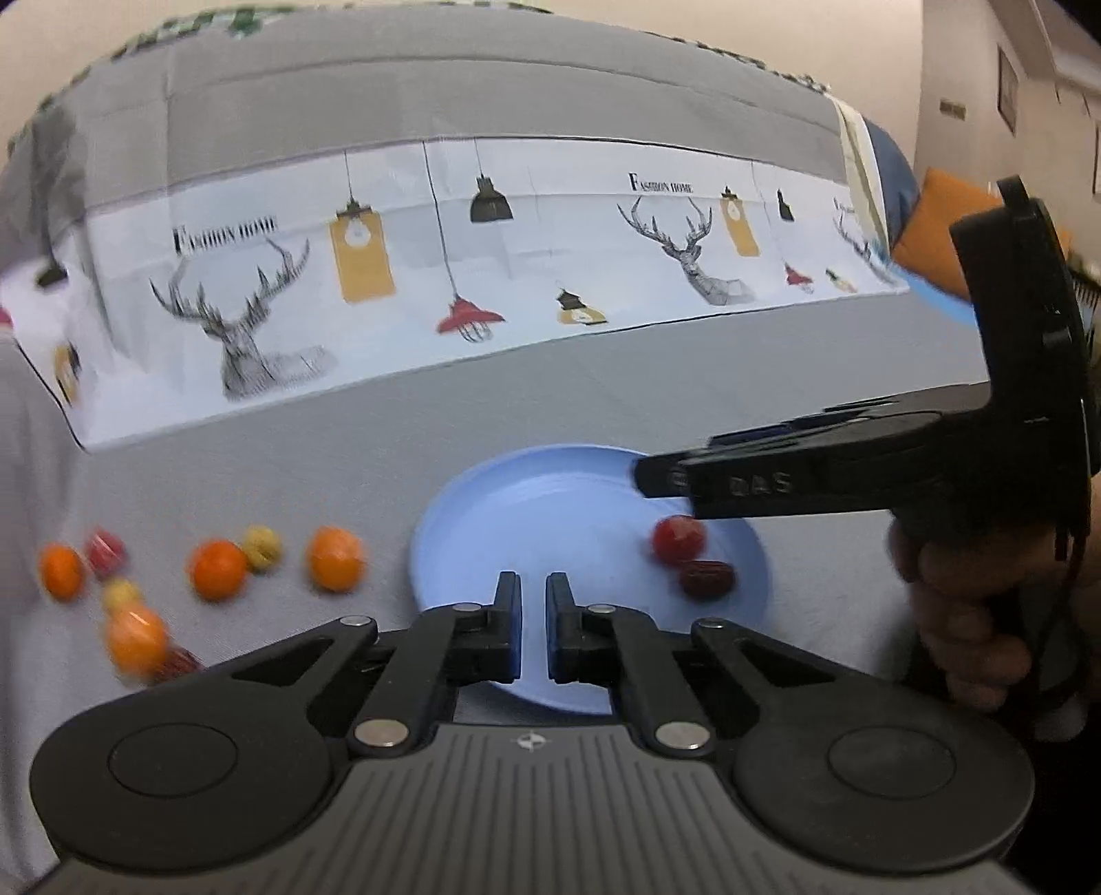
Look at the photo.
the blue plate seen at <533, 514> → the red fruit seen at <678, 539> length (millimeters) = 94
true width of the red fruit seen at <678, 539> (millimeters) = 33
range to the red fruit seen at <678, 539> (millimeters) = 282
